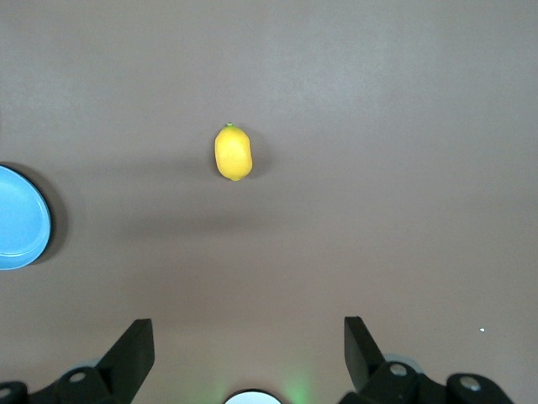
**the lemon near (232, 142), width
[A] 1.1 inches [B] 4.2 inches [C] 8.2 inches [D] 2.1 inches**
D

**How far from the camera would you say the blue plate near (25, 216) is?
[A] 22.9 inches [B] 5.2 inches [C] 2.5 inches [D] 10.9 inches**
A

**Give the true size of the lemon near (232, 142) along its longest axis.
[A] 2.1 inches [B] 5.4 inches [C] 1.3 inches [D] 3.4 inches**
D

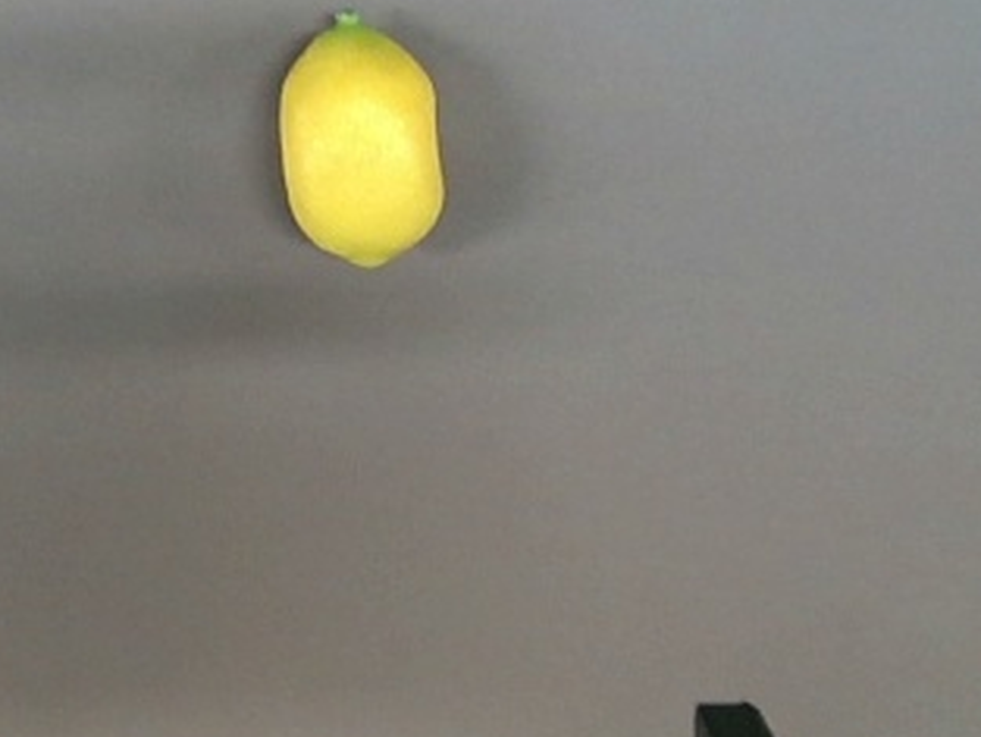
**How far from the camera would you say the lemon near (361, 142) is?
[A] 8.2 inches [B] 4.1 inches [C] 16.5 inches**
C

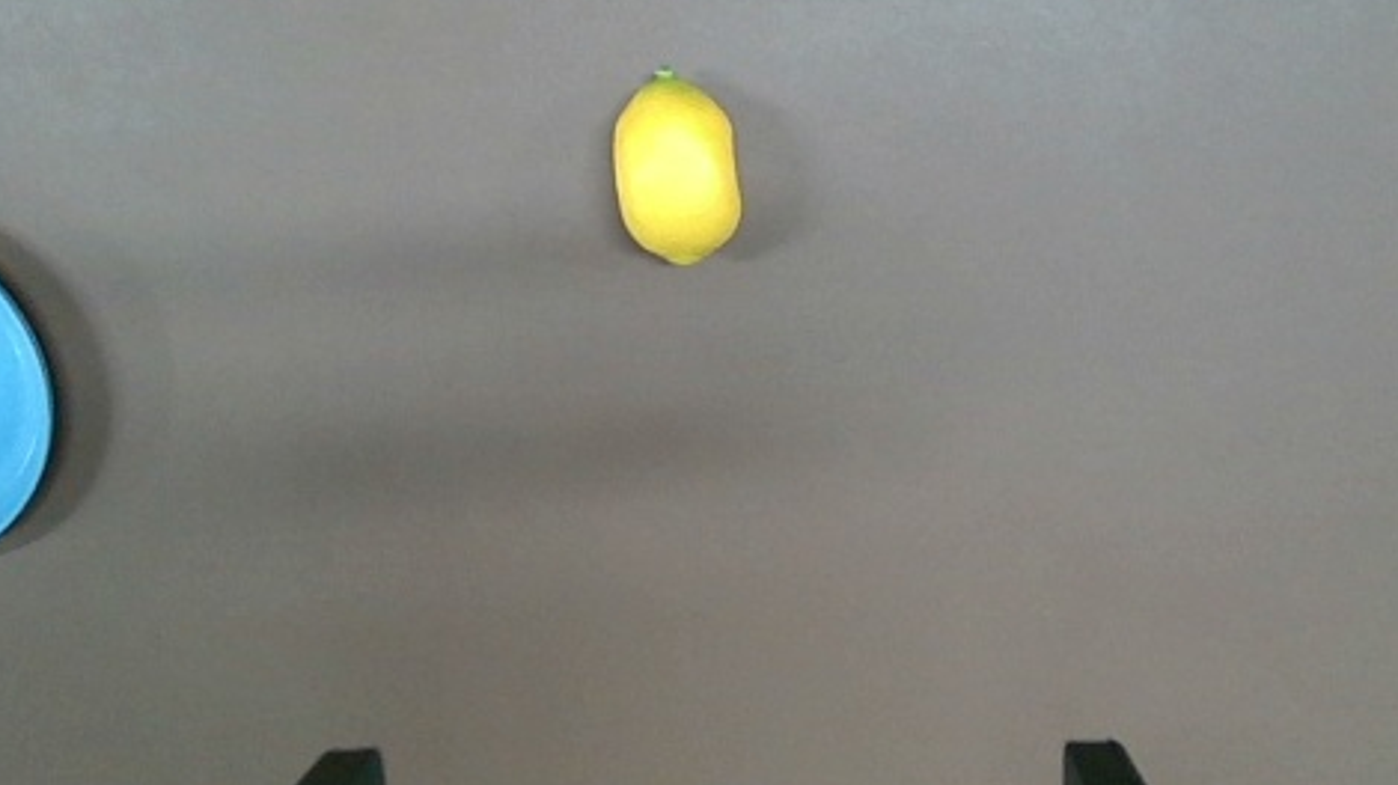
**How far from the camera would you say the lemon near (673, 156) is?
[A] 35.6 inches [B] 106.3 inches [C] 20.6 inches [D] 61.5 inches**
C

